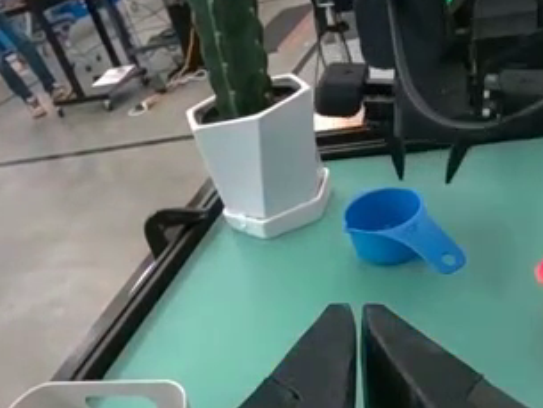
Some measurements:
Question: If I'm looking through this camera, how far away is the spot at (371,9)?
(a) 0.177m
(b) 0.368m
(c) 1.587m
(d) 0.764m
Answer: b

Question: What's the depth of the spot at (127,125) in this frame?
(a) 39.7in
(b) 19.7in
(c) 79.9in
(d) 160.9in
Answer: d

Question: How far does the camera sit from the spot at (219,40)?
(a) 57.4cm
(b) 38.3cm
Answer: a

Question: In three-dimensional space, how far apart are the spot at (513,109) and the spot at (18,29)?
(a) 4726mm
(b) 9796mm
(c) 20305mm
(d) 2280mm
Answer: a

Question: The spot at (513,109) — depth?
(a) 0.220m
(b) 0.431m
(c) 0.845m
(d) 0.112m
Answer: b

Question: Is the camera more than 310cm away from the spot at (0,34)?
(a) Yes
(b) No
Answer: a

